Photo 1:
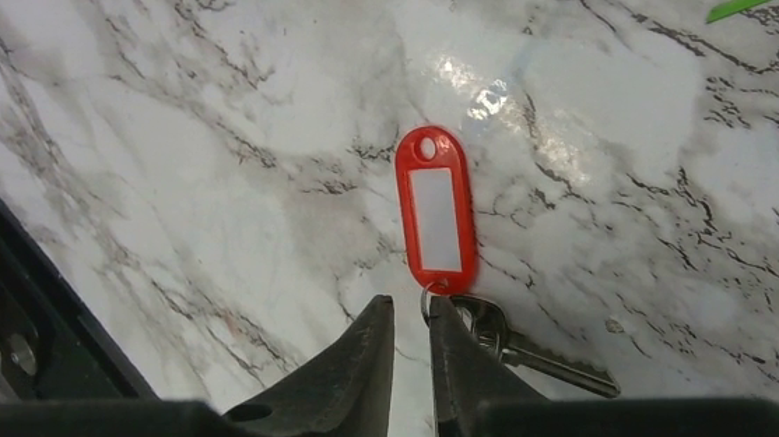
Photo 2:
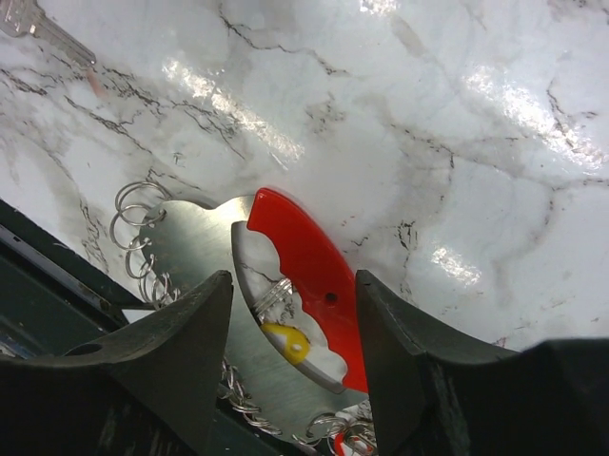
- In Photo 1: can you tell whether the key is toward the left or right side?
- right
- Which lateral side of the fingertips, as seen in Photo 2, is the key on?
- left
